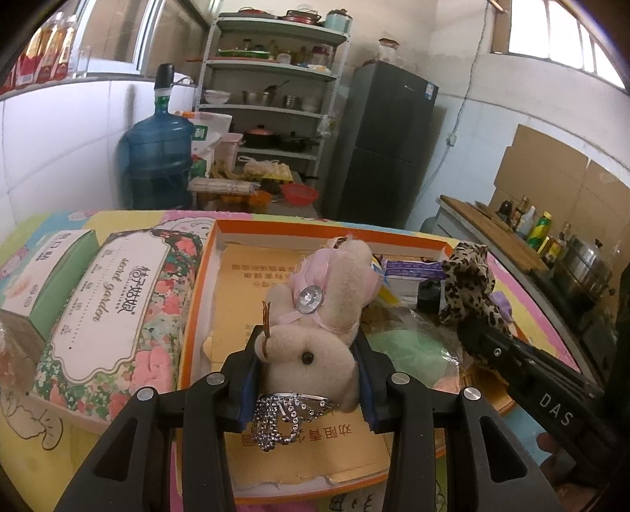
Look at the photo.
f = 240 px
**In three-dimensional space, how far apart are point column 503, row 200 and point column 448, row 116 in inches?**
~35.3in

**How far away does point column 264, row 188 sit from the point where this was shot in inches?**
~44.8in

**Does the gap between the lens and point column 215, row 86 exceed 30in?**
yes

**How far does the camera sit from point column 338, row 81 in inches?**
~54.0in

